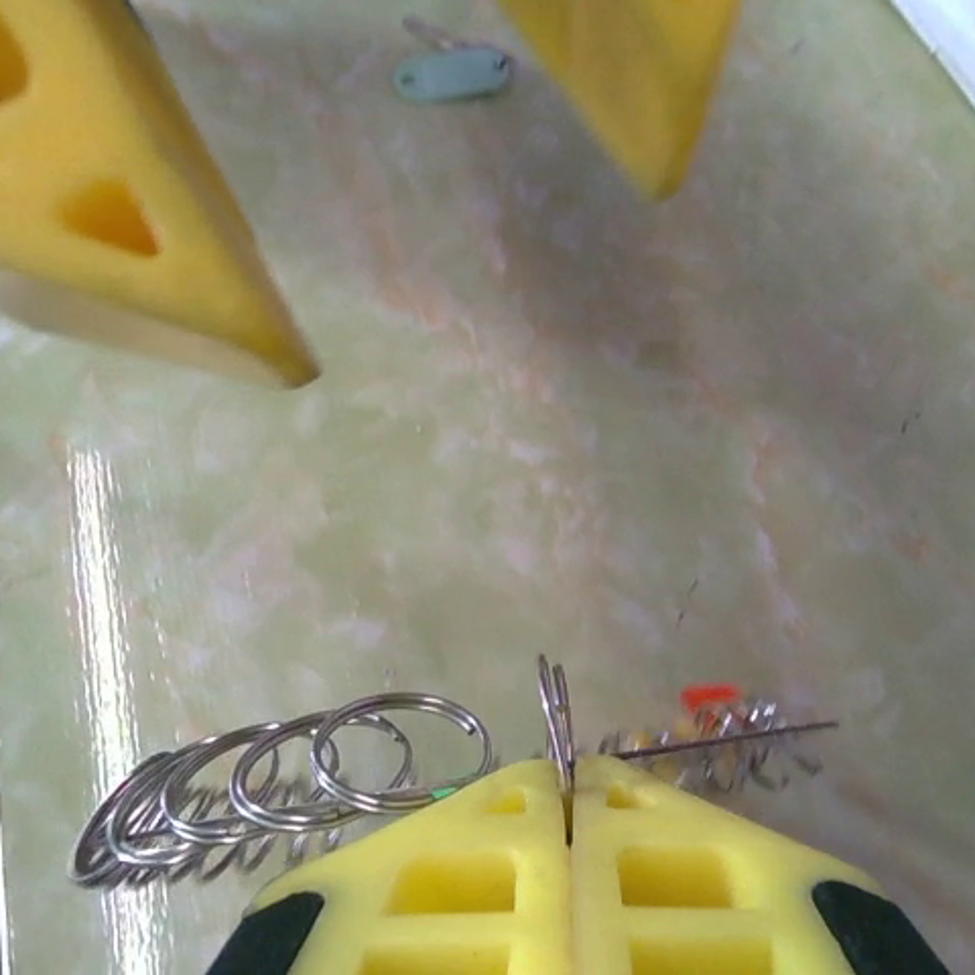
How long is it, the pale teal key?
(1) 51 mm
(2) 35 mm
1
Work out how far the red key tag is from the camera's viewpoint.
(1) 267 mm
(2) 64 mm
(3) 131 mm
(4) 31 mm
1
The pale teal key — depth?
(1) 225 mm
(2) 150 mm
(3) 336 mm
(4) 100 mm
3
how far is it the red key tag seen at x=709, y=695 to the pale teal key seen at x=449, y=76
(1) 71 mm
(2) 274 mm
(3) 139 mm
2
